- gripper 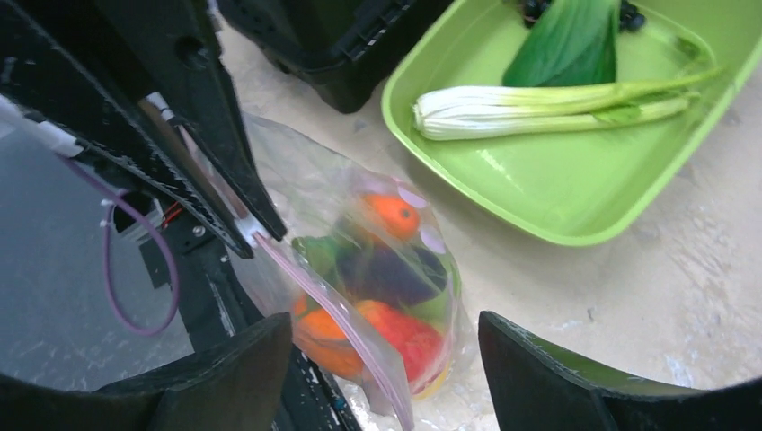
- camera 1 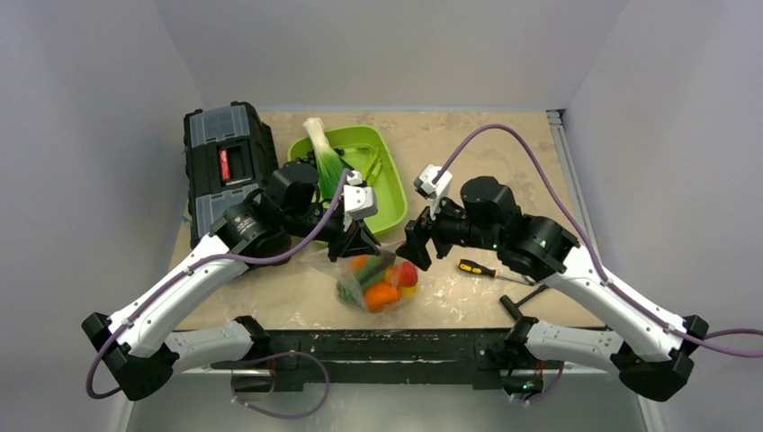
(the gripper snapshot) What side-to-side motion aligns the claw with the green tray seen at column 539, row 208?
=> Right 17.1 cm
